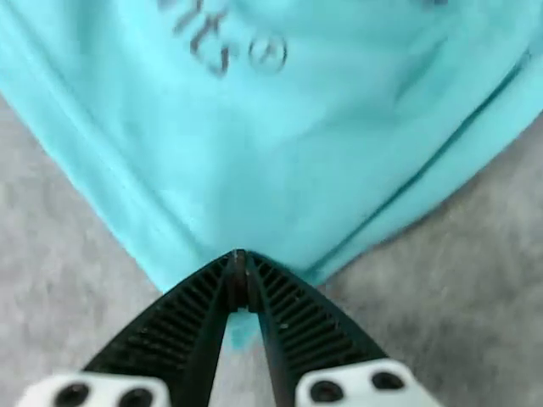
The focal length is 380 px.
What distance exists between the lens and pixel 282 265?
124mm

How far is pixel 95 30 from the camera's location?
4.99 inches

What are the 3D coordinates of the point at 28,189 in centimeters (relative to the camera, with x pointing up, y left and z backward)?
(0.3, 8.0, -13.3)

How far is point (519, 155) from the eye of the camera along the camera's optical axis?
13.6 centimetres

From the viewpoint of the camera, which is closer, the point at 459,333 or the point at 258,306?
the point at 258,306

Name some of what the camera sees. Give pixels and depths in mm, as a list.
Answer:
- teal shirt [280, 152]: 118 mm

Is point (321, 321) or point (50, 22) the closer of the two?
point (321, 321)

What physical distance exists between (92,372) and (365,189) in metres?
0.084

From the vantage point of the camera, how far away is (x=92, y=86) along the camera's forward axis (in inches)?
5.08

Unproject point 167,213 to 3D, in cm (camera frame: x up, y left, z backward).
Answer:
(-0.5, 3.1, -12.8)

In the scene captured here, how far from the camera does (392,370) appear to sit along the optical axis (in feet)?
0.250

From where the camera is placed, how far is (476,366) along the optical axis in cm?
13.9

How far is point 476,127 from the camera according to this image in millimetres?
112

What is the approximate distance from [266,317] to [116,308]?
0.217 feet

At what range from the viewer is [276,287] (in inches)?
4.23

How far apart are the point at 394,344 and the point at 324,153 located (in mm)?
75
